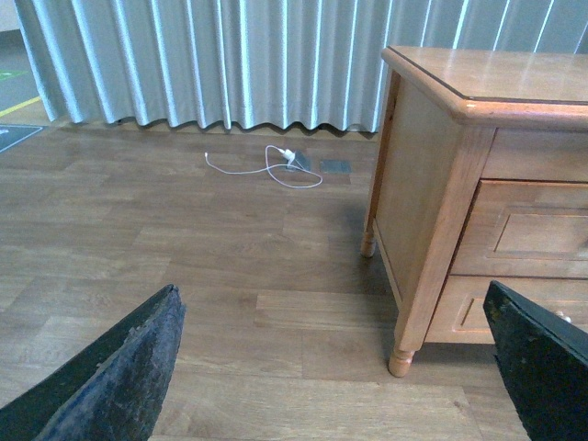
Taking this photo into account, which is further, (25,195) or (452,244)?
(25,195)

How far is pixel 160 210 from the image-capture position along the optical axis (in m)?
1.10

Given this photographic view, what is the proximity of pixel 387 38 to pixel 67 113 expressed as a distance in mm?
1418

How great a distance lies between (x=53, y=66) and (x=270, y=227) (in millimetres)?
1190

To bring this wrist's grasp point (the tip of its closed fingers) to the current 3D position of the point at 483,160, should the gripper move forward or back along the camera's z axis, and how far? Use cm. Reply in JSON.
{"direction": "forward", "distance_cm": 31.1}

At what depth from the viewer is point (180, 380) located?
651 mm

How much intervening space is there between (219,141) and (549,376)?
5.185 ft

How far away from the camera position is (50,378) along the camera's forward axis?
2.56 inches

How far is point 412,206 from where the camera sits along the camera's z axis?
57.6 cm

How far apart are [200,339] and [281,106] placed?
1.14 metres

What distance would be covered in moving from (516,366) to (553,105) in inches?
15.52

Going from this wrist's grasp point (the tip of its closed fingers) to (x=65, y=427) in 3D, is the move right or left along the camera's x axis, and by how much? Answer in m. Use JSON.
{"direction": "left", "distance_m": 0.046}

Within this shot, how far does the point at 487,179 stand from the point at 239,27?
1.28 meters

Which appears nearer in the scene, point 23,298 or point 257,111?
point 23,298

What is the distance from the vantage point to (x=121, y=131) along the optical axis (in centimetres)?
159.5

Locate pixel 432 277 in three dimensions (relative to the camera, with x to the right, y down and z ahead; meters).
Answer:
(0.195, 0.073, 0.514)

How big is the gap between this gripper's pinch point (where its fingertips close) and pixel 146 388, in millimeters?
51

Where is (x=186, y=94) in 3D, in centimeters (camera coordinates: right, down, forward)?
(-46.0, -56.5, 156.5)

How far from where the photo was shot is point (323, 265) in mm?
942

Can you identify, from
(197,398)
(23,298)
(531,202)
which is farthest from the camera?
(23,298)

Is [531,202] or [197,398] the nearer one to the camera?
[531,202]

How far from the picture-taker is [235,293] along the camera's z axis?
2.769 feet

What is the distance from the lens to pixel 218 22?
138.9 centimetres

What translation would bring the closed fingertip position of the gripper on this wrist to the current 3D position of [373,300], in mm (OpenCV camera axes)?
(174, 154, 741)

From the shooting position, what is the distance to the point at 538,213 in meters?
0.46

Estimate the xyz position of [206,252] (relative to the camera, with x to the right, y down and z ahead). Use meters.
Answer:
(-0.228, 0.069, 0.960)

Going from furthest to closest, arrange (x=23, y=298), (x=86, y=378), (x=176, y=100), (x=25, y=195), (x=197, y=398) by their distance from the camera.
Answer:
(x=176, y=100) > (x=25, y=195) > (x=23, y=298) > (x=197, y=398) > (x=86, y=378)
